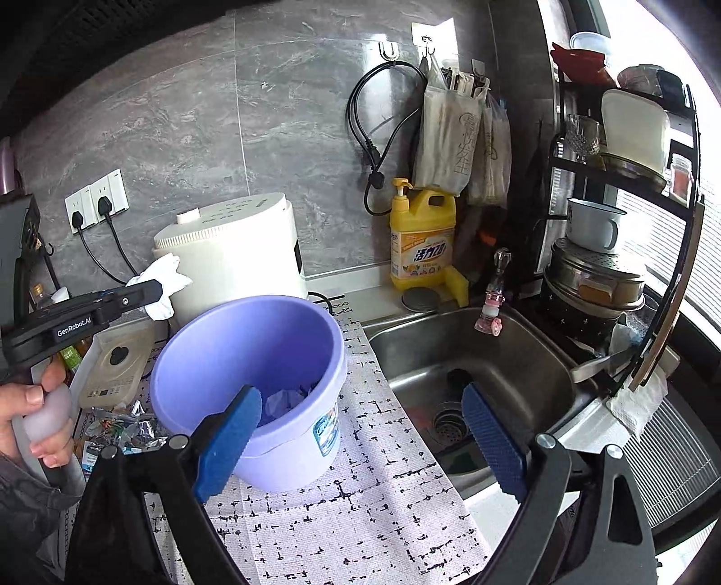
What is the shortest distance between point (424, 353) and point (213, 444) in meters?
0.53

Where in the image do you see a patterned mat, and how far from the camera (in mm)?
(361, 518), 237 mm

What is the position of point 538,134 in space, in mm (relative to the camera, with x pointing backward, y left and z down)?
(-409, -379, -371)

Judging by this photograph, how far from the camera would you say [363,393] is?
1.278ft

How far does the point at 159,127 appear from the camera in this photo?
325mm

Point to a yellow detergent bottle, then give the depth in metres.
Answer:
(422, 239), 0.534 metres

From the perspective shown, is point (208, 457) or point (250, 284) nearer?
point (208, 457)

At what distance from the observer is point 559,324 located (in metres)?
0.43

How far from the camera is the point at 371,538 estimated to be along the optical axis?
0.705 ft

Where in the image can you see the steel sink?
(518, 360)

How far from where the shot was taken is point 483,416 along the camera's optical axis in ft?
0.30

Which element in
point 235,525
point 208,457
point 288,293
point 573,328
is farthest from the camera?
point 573,328

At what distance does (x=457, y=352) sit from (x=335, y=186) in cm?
43.9

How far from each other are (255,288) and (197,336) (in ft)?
0.30

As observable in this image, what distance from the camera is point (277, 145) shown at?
430mm

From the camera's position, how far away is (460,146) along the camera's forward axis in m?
0.44

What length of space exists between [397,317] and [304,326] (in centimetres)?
27.3

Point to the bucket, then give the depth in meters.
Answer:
[253, 360], 0.334 meters

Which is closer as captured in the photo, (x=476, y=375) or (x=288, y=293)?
(x=288, y=293)

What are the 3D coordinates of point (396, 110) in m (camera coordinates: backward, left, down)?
(-0.449, -0.072, -0.399)

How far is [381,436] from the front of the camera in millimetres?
325
